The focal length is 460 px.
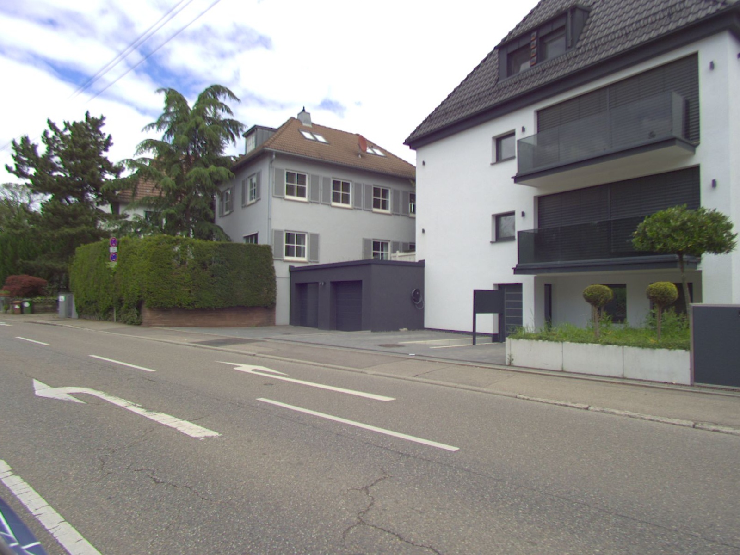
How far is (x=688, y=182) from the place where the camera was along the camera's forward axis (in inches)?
442

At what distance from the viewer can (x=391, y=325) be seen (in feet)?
56.3

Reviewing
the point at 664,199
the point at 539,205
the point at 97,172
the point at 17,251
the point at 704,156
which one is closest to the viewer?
the point at 704,156

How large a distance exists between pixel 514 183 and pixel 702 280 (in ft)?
18.8

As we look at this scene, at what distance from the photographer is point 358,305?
18.0 meters

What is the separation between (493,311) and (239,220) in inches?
633

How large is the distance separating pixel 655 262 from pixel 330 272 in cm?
1192

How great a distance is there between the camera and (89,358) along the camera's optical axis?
928 cm

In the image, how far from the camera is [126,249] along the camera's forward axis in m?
19.5

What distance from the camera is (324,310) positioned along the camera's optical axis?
19420 mm

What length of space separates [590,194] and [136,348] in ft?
42.2

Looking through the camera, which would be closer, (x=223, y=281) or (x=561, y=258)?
(x=561, y=258)

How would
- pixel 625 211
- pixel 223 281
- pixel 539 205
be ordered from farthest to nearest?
pixel 223 281 → pixel 539 205 → pixel 625 211

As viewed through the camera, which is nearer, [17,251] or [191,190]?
[191,190]

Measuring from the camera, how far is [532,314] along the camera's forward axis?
1432 centimetres

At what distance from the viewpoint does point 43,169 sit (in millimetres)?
29988

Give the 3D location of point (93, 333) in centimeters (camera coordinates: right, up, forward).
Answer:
(-998, -196, 1639)

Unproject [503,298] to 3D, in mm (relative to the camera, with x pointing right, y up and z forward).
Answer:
(3863, -593, 13503)

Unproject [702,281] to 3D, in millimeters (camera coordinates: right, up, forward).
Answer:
(8349, -112, 11792)

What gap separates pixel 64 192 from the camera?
2945cm

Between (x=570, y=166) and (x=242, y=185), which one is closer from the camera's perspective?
(x=570, y=166)

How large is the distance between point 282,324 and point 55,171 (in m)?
20.6

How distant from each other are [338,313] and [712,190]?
42.7 feet
